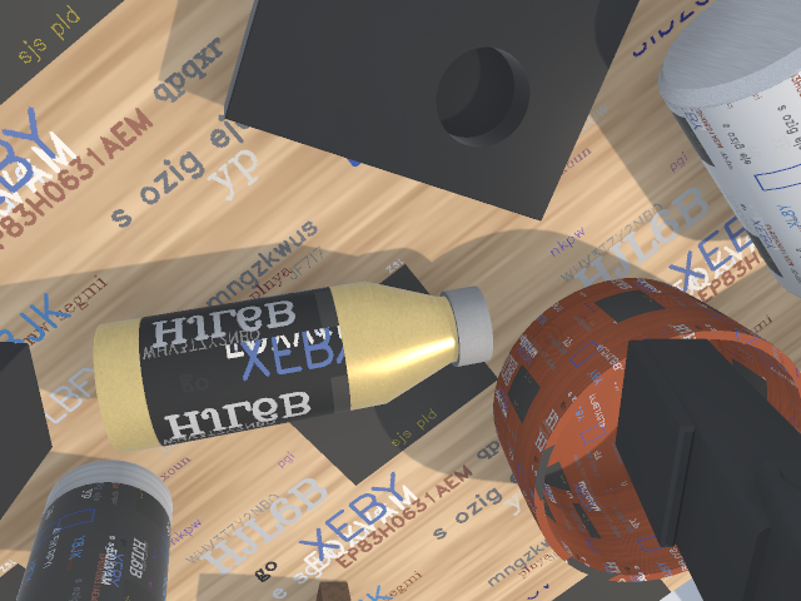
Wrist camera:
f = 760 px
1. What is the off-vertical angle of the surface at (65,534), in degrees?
approx. 0°
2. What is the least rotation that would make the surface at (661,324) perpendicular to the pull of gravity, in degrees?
approx. 88°
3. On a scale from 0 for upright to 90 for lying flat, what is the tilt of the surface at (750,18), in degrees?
approx. 0°
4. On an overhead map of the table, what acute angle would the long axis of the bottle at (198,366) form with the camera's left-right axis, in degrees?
approx. 5°
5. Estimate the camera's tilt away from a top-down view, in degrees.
approx. 27°
